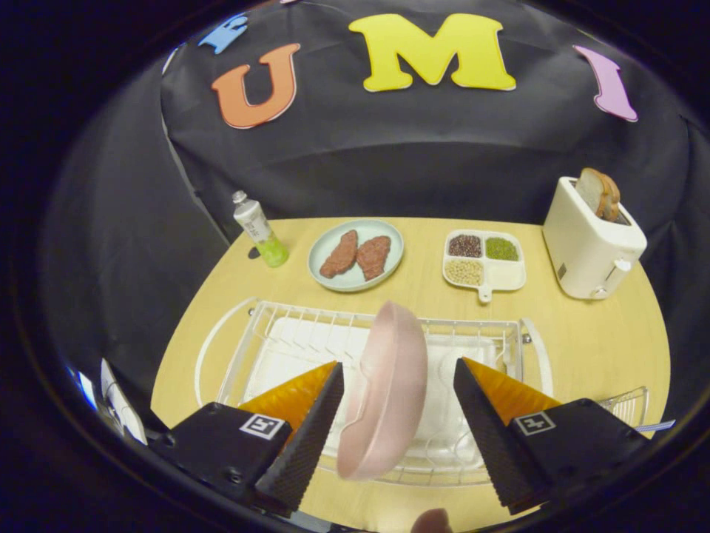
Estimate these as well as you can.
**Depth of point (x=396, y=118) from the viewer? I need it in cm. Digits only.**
43.9

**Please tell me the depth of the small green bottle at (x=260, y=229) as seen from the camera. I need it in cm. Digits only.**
45.7

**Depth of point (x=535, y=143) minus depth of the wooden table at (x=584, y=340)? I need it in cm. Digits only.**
13.1

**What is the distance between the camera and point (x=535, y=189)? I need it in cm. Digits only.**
44.7

